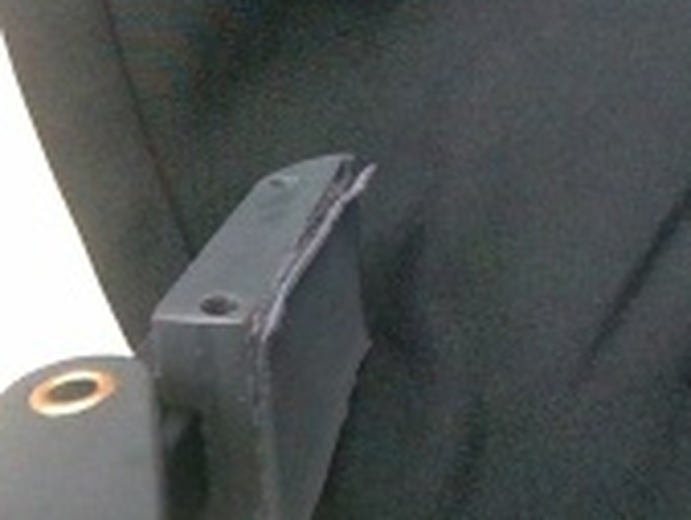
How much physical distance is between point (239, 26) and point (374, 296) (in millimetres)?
39

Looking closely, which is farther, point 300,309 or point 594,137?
point 594,137

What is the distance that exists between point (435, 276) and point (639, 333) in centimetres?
2.5

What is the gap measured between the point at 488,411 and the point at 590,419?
11 mm

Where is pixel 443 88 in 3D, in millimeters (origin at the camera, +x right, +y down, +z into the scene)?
(13, -23, 116)

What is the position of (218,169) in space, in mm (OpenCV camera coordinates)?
(-15, -12, 116)

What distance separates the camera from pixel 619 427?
0.10 m

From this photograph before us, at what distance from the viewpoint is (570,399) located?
0.10 metres

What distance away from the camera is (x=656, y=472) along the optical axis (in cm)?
9.6

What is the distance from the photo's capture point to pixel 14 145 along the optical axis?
0.13 m

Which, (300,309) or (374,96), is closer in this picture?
(300,309)

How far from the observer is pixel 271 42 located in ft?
0.39

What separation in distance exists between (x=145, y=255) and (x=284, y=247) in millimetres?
37

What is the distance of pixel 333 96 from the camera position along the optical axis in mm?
119

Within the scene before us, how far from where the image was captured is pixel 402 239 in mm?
110

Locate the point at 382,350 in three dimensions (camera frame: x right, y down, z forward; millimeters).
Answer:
(5, 10, 105)

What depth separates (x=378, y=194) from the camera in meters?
0.11

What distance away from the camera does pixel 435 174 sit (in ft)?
0.37

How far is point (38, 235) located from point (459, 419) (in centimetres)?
5.8

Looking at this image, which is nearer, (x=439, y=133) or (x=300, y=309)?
(x=300, y=309)
